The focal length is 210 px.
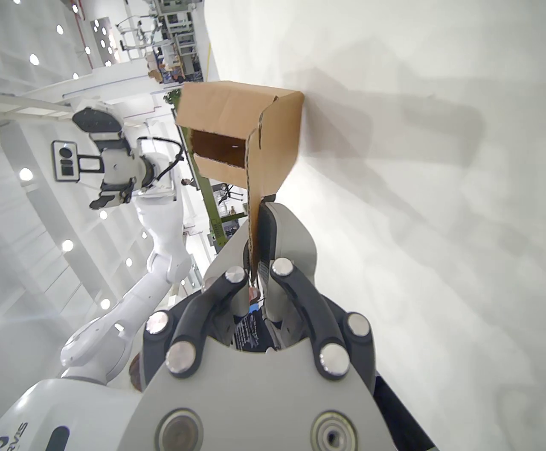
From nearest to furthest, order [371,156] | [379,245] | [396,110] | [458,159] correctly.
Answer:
[458,159] → [396,110] → [371,156] → [379,245]

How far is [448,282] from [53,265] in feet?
18.383

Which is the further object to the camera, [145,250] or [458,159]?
[145,250]

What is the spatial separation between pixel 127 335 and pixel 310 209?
21.90 inches

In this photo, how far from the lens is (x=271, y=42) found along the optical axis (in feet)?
0.736

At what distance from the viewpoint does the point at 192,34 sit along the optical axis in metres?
3.855

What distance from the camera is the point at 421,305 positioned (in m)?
0.134

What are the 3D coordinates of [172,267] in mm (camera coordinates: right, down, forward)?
(-270, 144, 582)

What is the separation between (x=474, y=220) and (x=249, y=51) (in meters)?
0.347

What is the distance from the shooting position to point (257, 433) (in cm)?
4.2

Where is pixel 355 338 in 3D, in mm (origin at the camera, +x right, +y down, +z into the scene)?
(28, 39, 63)

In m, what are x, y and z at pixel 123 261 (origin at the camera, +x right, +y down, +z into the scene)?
(-3.886, 1.210, 5.402)

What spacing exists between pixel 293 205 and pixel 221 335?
0.276m

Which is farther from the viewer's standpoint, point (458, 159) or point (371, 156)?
point (371, 156)

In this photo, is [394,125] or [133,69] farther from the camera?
[133,69]

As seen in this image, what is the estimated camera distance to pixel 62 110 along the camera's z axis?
391.7cm

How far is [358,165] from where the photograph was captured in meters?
0.155

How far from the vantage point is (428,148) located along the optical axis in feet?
0.321

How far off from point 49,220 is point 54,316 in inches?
74.08

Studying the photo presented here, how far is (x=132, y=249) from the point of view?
19.151ft

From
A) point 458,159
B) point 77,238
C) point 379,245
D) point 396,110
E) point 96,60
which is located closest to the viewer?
point 458,159

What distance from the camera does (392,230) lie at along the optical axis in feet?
0.464

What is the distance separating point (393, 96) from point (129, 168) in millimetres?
352
